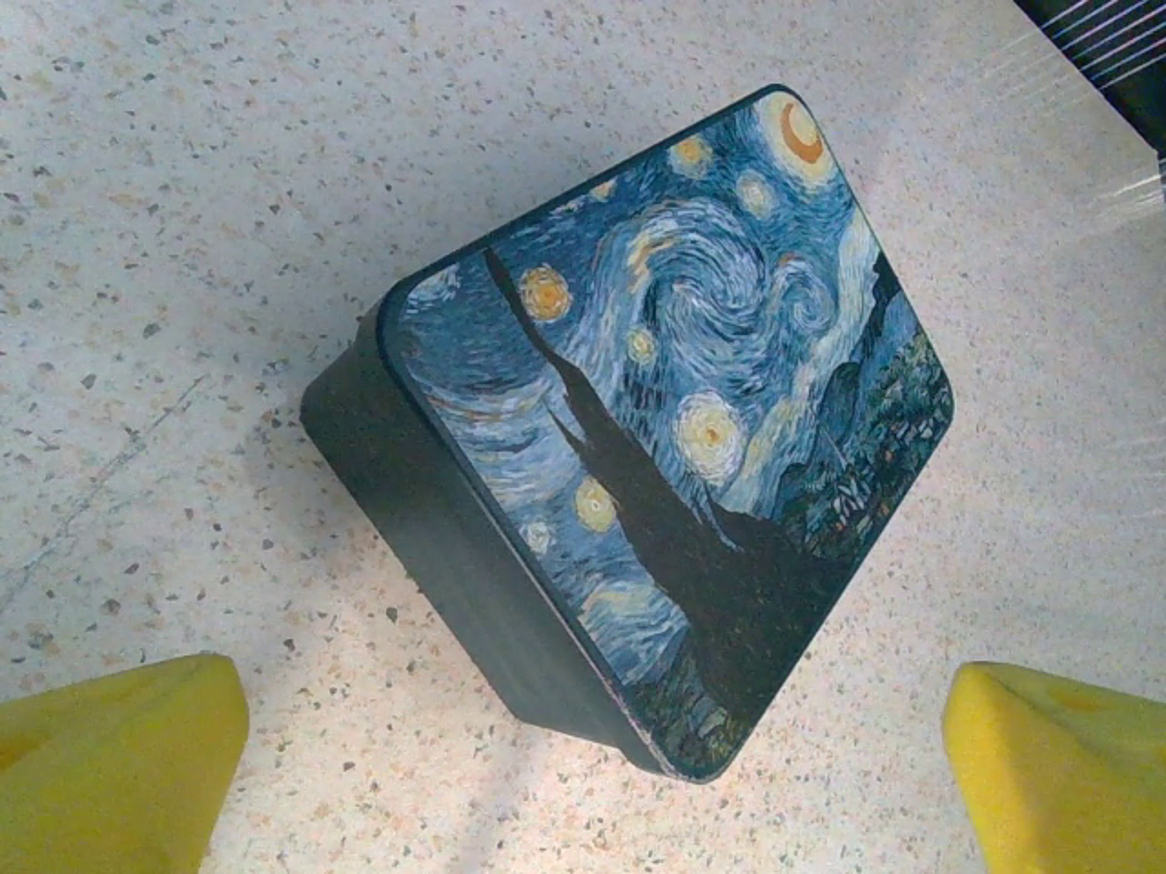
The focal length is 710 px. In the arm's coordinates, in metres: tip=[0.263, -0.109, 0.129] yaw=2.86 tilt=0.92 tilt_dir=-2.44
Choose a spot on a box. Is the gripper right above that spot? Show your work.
Box: at (675, 401)
Spot straight below the gripper: (330, 655)
Offset right in the picture ≈ 0.054 m
Offset up in the picture ≈ 0.060 m
Picture right, in the arm's axes = (cos(yaw), sin(yaw)) = (cos(2.86), sin(2.86)) = (-0.961, 0.278)
Picture up, in the arm's axes = (-sin(yaw), cos(yaw)) = (-0.278, -0.961)
Move = offset right × picture right + offset up × picture up = 0.054 × (-0.961, 0.278) + 0.060 × (-0.278, -0.961) = (-0.069, -0.043) m
Goal = tip + move = (0.263, -0.109) + (-0.069, -0.043) = (0.194, -0.152) m
Length of the move = √((-0.069)² + (-0.043)²) = 0.081 m
Lined up (within 0.02 m)? 0.081 ≥ 0.02, so no
